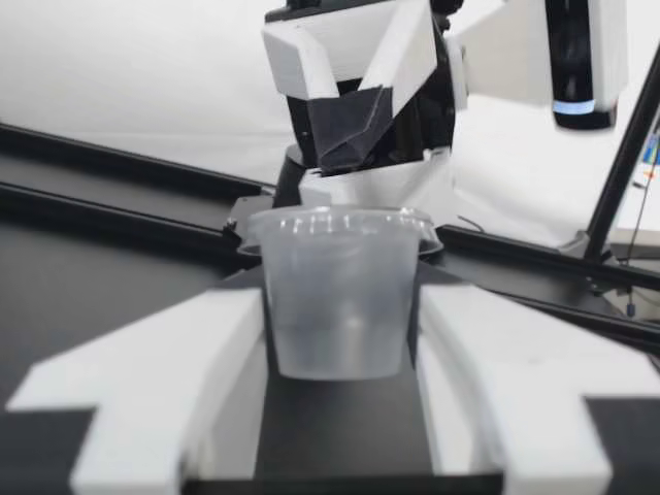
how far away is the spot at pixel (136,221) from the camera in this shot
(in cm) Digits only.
57.1
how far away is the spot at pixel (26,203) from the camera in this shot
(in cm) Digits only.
56.6
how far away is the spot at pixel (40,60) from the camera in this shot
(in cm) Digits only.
79.1
